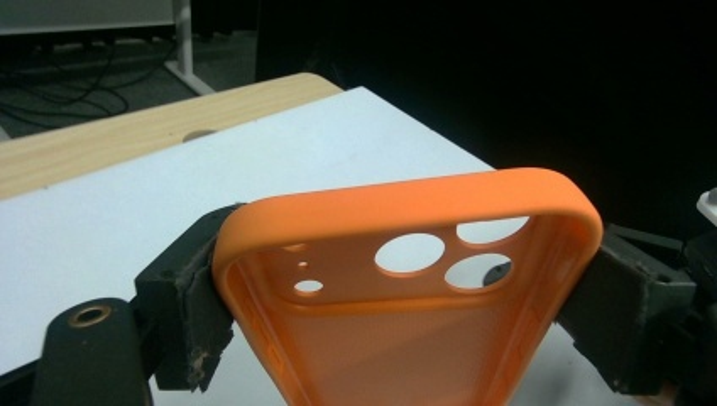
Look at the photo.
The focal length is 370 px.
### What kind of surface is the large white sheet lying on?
A light wooden tabletop

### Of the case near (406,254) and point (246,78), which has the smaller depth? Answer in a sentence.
The case near (406,254) is the nearer one.

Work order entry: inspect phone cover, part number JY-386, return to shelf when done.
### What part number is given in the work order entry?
JY-386

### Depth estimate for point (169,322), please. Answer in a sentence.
It's 0.065 meters away.

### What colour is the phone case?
Orange

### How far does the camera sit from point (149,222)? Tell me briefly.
About 0.277 meters.

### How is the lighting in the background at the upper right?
The upper right background is very dark, almost completely black.

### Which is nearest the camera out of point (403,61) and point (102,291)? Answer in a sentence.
It's point (102,291).

